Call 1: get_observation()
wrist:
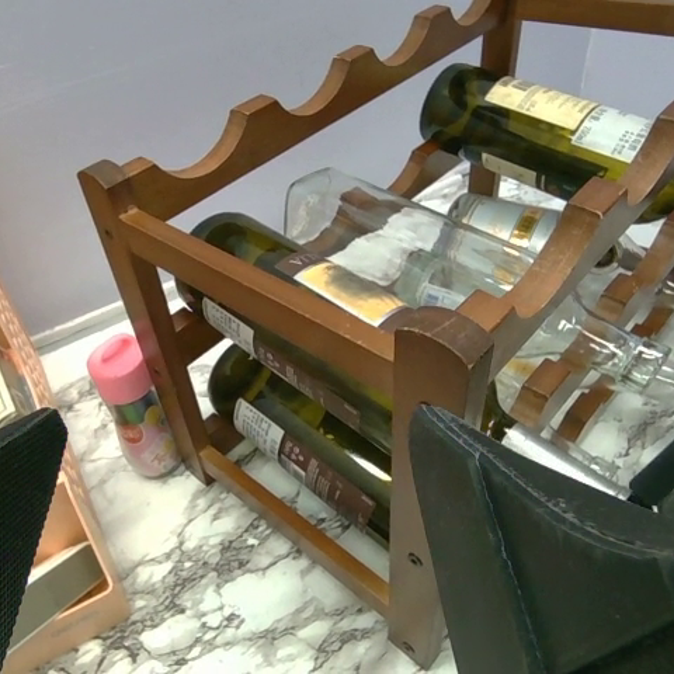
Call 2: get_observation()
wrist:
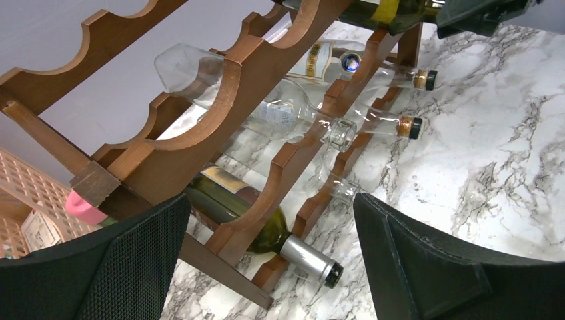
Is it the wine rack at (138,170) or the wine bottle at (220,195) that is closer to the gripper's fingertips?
wine rack

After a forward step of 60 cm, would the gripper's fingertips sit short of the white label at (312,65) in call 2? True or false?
false

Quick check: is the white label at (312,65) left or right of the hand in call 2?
right

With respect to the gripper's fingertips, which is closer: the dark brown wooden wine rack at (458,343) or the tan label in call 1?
dark brown wooden wine rack

